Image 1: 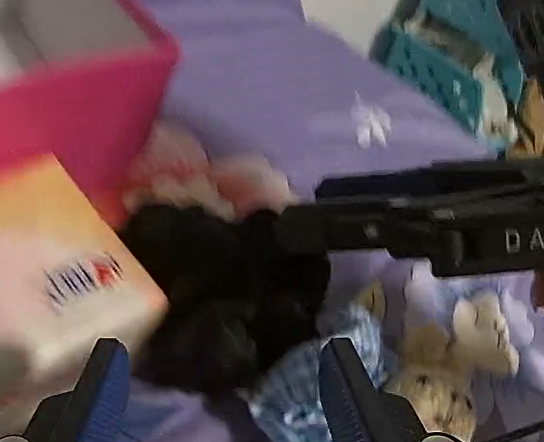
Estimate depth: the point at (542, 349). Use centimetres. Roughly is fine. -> roughly 32 centimeters
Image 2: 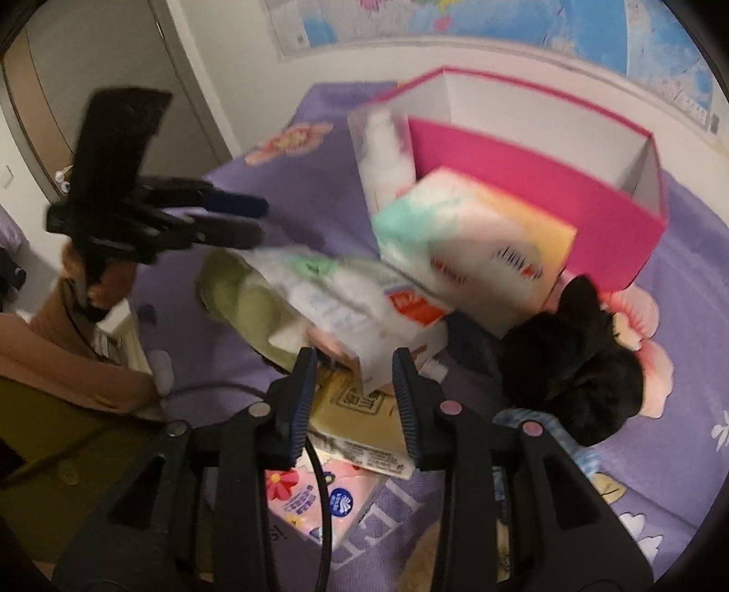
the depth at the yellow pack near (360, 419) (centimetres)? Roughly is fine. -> roughly 14 centimeters
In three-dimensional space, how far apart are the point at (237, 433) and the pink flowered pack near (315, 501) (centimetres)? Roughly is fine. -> roughly 11 centimeters
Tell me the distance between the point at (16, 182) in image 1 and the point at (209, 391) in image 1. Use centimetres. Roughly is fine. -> roughly 12 centimeters
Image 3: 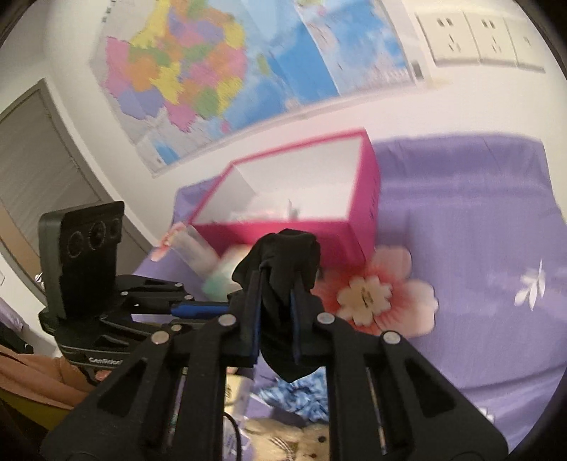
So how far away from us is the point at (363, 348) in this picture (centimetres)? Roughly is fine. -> roughly 6 centimeters
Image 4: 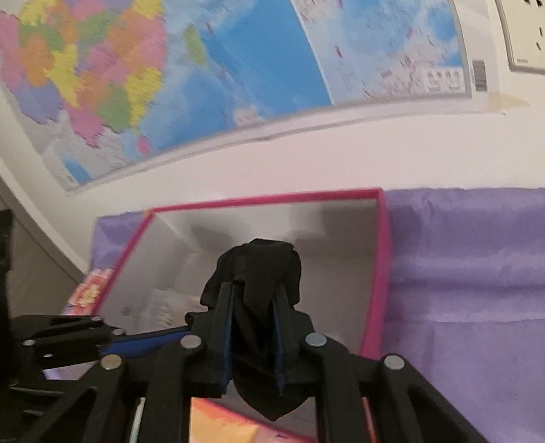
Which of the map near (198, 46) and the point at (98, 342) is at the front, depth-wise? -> the point at (98, 342)
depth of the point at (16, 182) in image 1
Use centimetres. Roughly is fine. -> roughly 19 centimeters
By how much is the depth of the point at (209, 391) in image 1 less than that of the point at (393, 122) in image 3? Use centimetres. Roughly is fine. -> 8 centimeters
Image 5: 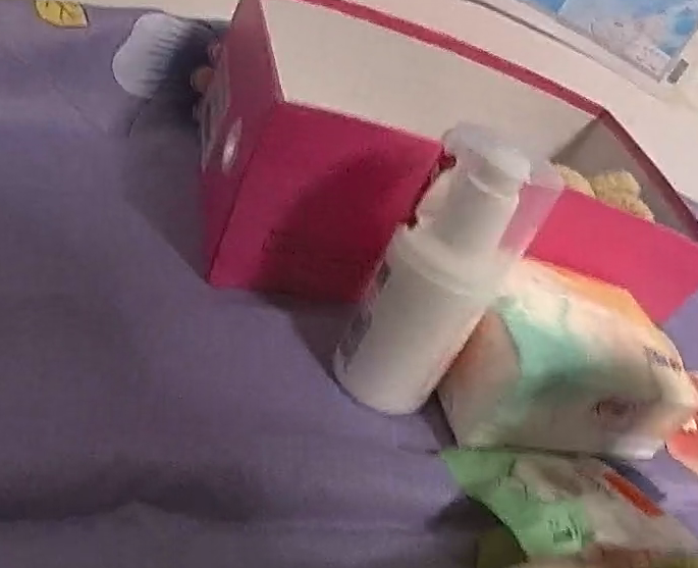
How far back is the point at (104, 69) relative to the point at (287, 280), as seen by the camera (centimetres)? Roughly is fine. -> roughly 9 centimeters
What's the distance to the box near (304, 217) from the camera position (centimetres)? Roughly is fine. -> roughly 27 centimeters
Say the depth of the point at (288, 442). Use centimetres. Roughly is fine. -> roughly 23 centimeters
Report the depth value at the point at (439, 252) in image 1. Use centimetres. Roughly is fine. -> roughly 16 centimeters
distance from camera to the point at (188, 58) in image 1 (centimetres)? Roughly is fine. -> roughly 40 centimeters
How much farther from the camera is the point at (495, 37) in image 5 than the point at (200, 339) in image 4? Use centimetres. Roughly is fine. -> 40 centimeters
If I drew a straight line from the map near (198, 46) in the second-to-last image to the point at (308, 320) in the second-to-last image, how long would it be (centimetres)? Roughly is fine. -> roughly 26 centimeters
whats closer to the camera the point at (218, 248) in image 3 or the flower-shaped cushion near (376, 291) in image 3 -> the flower-shaped cushion near (376, 291) in image 3
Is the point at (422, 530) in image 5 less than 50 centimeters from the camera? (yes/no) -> yes
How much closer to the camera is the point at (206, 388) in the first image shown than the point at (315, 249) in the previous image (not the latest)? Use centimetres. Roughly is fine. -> 5 centimeters
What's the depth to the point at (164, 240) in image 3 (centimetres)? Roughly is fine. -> roughly 60 centimeters
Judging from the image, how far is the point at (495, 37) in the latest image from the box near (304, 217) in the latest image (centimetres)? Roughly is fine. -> roughly 30 centimeters
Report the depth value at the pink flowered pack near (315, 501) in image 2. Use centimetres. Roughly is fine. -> roughly 13 centimeters
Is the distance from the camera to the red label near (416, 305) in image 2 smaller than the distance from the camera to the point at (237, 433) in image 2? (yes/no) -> no
